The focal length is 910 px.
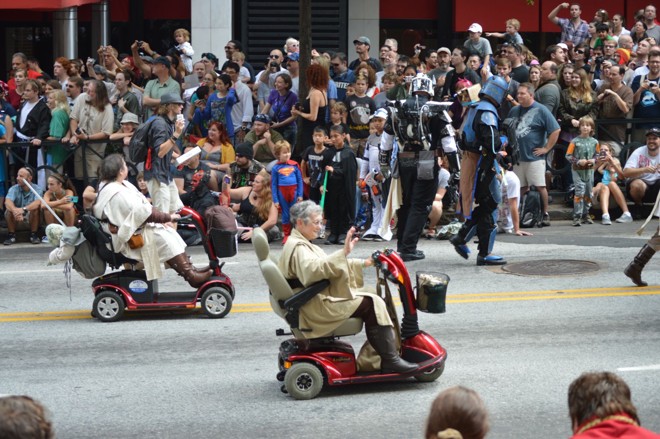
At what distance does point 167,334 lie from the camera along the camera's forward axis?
8.70 m

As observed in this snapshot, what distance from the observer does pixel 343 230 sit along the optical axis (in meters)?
13.6

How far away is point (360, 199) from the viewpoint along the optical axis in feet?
46.2

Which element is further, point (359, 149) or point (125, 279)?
point (359, 149)

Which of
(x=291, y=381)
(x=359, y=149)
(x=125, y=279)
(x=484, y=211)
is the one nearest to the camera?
(x=291, y=381)

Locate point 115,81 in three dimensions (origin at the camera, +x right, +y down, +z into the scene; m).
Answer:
(-3.75, -2.42, 15.87)

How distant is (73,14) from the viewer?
66.8ft

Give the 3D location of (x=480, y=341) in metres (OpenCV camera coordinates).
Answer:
(1.34, 1.09, 8.08)

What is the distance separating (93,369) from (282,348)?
170cm

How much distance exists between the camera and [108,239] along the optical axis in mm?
9102

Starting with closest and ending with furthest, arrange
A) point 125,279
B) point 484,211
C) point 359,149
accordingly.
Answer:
1. point 125,279
2. point 484,211
3. point 359,149

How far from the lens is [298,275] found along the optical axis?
6723 millimetres

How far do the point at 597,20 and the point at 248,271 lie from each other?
34.1 ft

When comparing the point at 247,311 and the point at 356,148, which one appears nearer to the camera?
the point at 247,311

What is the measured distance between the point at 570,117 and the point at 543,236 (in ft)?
9.13

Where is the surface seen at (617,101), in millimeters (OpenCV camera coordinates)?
(4748, -1953, 14977)

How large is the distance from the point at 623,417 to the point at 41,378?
5.26 meters

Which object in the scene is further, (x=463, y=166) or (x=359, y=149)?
(x=359, y=149)

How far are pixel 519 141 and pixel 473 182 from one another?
11.3 feet

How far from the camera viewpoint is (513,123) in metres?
11.0

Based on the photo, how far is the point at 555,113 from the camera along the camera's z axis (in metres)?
15.1

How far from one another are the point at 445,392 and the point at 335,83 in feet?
43.1

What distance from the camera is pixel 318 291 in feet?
21.9
